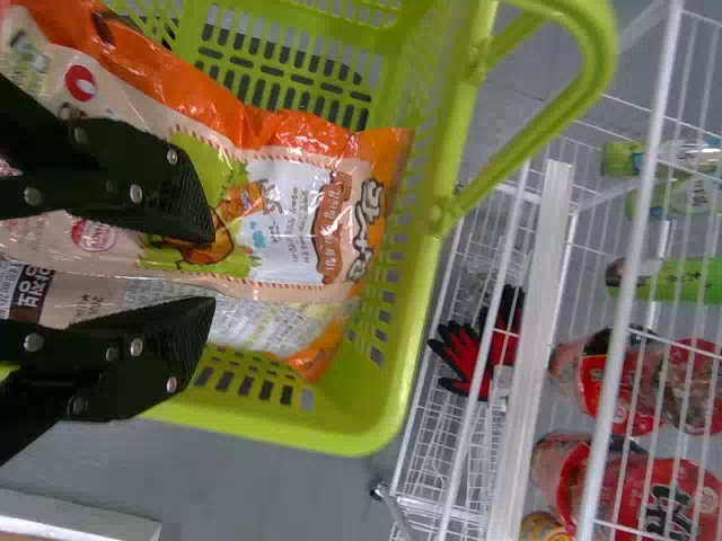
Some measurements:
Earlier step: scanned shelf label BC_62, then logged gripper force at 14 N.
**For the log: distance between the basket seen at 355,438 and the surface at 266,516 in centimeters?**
82.1 centimeters

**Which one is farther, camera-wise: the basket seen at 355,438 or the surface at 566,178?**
the surface at 566,178

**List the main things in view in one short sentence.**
A green plastic basket holding snack bags, black gripper fingers, a white wire rack with red packages and green items, and a red-and-black glove are in view.

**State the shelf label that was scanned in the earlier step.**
BC_62

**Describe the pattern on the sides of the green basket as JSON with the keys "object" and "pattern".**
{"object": "green basket", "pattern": "rows of slotted holes"}

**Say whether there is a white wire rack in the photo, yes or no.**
Yes, there is.

